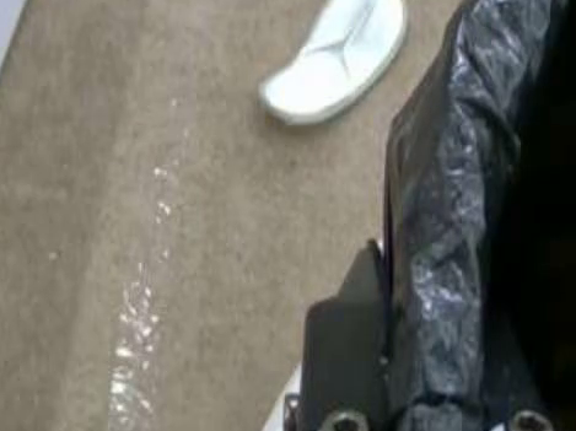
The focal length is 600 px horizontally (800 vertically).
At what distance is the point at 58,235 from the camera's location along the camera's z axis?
2.071ft

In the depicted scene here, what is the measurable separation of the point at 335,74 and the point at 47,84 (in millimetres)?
337

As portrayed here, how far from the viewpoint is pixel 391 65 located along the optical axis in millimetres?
792

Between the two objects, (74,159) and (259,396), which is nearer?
(259,396)

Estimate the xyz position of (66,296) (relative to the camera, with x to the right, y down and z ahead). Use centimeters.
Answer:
(-21.0, 6.0, 59.5)

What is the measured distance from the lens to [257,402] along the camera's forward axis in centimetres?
54.8

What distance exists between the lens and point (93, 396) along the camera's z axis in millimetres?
544

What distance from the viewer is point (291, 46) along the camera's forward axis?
798 mm

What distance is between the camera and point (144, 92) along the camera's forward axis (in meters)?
0.740

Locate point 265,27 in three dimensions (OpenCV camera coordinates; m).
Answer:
(-0.026, -0.183, 0.814)

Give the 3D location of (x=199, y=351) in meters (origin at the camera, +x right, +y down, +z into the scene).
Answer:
(-0.082, 0.097, 0.570)

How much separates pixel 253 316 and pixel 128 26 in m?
0.364

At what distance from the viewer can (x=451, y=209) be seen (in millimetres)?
108

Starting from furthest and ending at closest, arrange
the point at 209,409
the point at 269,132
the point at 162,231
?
the point at 269,132
the point at 162,231
the point at 209,409

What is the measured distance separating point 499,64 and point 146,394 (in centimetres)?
48.3

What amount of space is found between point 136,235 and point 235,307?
0.397ft

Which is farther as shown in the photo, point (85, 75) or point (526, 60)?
point (85, 75)

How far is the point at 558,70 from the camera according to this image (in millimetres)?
132

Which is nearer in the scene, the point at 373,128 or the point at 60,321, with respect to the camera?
the point at 60,321

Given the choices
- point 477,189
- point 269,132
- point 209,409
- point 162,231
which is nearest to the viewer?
point 477,189

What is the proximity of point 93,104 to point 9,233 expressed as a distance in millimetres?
157

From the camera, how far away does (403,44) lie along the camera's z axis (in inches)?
32.17
